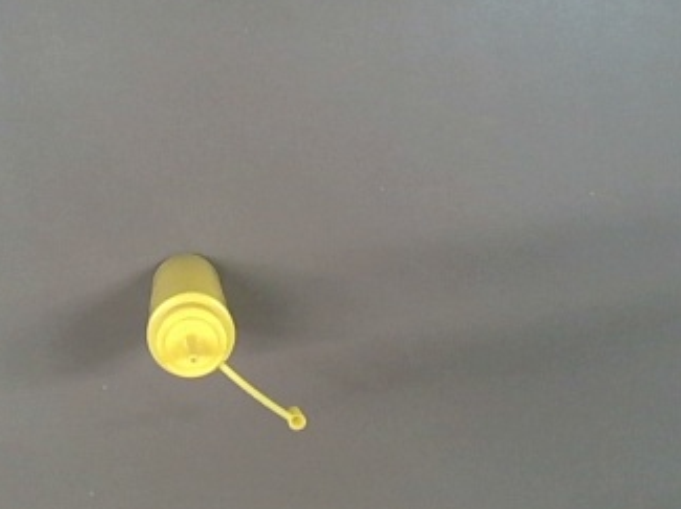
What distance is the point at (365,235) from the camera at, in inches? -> Estimated at 23.1 inches.
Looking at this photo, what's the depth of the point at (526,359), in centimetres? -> I'd say 63.3 centimetres.
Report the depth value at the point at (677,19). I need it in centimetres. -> Around 60.9 centimetres.
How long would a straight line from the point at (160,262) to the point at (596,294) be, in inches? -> About 12.8 inches, straight-line.
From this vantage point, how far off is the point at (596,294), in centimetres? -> Approximately 63.5 centimetres.
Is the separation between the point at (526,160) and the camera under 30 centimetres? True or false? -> false
